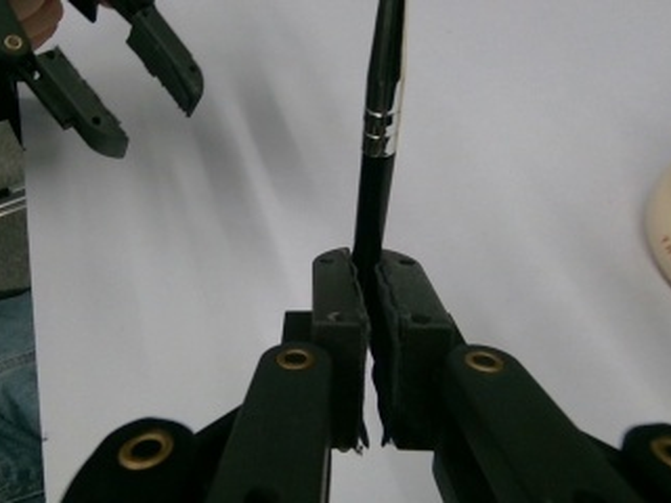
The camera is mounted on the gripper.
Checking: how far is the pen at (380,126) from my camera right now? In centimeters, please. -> About 8.8 centimeters.
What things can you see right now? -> Black stick with silver band, gripper jaws, pale rounded object, white surface, some denim
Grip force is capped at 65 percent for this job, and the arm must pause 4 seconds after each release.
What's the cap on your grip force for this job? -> Grip force is capped at 65 percent.
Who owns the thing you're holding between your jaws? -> I can't tell from the photo.
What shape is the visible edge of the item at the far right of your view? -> Curved, like part of a circle
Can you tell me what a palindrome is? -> A palindrome is a word or phrase that reads the same forwards and backwards, like 'level'.
